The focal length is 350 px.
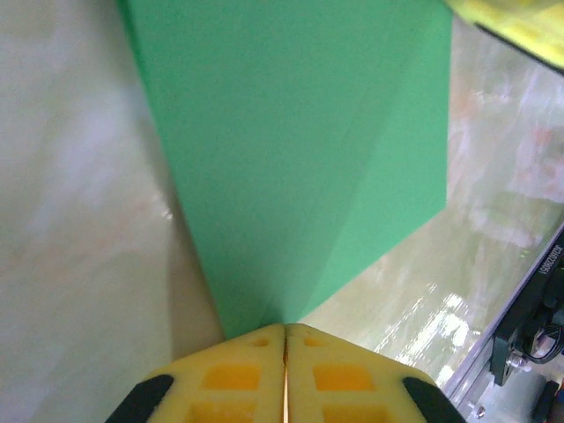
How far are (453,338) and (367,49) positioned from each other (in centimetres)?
17.5

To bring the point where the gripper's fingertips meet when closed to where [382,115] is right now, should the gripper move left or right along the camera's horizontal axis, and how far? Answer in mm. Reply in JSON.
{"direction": "right", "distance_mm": 27}

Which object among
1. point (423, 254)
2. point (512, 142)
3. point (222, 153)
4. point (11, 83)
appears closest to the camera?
point (11, 83)

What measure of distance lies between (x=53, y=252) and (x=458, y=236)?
157mm

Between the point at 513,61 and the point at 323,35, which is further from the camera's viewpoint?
the point at 513,61

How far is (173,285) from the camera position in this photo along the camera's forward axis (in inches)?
2.65

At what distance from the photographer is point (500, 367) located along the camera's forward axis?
27.6 centimetres

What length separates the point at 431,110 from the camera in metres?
0.111

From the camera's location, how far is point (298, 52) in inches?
2.82

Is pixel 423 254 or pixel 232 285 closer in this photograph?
pixel 232 285

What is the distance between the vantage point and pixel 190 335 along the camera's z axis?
7.4 centimetres

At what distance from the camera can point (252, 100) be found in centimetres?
6.8

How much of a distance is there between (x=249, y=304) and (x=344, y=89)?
0.056 meters

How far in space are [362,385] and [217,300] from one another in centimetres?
3.5

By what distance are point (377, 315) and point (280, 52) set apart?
9.8cm

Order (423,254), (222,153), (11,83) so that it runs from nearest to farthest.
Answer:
1. (11,83)
2. (222,153)
3. (423,254)

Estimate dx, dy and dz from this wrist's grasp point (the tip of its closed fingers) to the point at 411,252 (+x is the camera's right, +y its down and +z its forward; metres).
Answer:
(0.048, -0.014, 0.036)

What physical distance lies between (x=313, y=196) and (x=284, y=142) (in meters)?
0.017

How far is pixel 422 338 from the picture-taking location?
16.4 centimetres

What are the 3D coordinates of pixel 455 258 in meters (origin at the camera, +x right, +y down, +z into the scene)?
(0.082, 0.022, 0.163)

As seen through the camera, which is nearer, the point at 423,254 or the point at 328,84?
the point at 328,84

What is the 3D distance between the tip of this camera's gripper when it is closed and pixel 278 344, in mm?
19

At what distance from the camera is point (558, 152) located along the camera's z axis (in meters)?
0.236

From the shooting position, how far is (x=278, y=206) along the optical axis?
80 mm

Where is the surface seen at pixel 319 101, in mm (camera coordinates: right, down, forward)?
(9, -25, 79)

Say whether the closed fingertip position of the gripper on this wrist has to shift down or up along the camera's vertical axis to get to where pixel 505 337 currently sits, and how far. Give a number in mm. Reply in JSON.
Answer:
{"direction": "down", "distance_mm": 65}

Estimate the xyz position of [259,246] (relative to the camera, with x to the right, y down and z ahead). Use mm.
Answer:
(-5, 8, 80)
